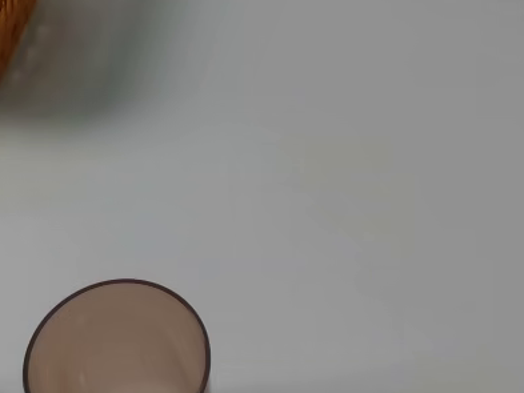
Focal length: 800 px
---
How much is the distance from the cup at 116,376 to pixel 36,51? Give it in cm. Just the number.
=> 27.9
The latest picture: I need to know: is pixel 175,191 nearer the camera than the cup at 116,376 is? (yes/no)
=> no
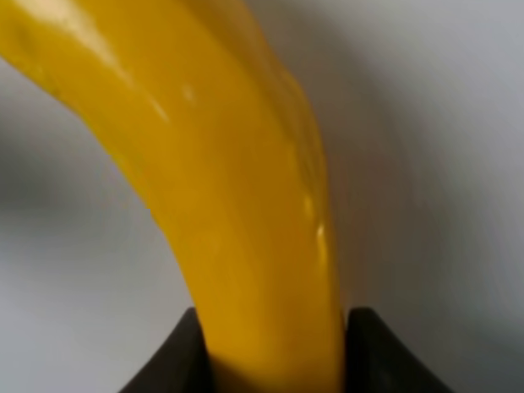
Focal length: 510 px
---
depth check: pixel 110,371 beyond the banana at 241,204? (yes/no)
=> yes
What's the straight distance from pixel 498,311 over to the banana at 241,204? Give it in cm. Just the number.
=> 8.2
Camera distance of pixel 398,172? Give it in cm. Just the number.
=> 11.9
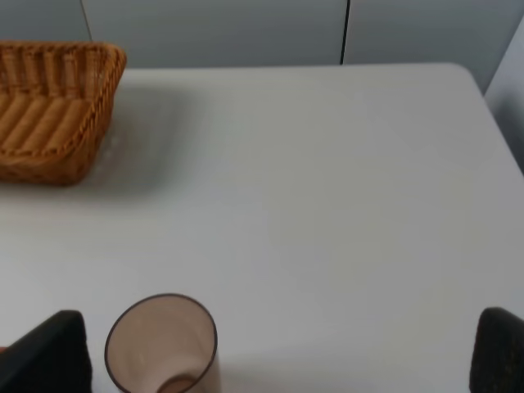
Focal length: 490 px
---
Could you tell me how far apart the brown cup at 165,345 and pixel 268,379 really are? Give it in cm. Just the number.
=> 8.8
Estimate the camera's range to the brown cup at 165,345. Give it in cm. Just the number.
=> 35.6
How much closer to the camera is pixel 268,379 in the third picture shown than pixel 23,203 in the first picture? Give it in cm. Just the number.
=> 7.7
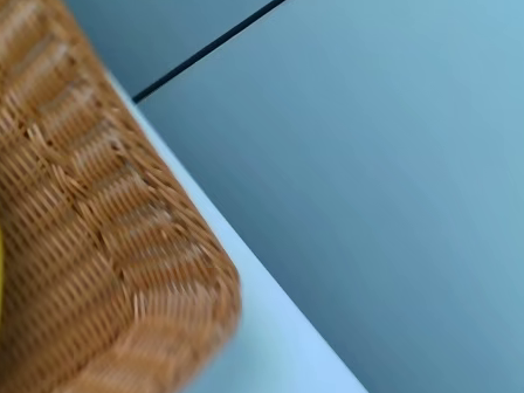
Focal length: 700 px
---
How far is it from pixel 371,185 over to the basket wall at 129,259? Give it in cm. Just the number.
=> 24.0
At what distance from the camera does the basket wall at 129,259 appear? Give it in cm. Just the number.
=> 42.2
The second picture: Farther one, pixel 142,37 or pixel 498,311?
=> pixel 498,311
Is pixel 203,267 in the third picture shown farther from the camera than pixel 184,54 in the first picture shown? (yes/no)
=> no
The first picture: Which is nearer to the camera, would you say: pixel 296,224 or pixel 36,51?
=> pixel 296,224
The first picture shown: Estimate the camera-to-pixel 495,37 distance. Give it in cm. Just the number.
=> 56.6
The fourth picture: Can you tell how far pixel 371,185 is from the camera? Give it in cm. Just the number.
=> 58.6
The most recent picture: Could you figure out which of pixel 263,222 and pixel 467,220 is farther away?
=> pixel 263,222
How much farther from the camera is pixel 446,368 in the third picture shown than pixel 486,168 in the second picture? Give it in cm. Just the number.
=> 27.8
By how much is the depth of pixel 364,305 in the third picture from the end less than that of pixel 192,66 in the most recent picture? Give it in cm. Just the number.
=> 49.7
